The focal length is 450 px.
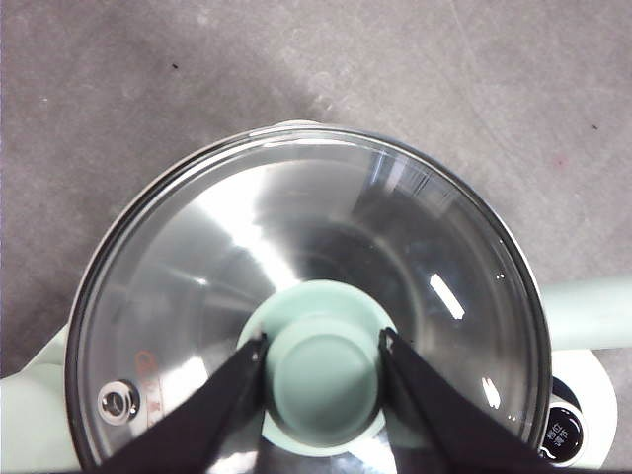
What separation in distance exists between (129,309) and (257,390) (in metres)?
0.071

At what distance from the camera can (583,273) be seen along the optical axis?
0.308 meters

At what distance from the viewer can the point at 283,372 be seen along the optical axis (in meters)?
0.105

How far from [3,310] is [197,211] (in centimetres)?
20.9

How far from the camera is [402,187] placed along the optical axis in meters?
0.164

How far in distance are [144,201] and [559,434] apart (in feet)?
0.719

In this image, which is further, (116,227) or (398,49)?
(398,49)

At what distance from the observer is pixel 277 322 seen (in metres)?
0.120

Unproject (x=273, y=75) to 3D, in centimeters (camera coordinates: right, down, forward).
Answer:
(-3.5, -11.2, 31.1)

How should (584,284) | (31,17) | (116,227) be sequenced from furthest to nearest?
(31,17) → (584,284) → (116,227)

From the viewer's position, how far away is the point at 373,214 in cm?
16.7

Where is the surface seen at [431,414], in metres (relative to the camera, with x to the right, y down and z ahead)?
(0.019, 0.031, 0.080)

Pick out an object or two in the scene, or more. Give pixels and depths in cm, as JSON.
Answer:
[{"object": "mint-green knob", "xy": [323, 370], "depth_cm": 10.6}, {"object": "lid", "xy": [306, 295], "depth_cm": 12.3}]

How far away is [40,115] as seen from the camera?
0.297 m

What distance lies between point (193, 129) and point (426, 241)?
0.201 m

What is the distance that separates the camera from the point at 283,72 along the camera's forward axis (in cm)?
31.1

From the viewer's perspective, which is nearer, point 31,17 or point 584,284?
point 584,284

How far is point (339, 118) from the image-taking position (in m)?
0.310
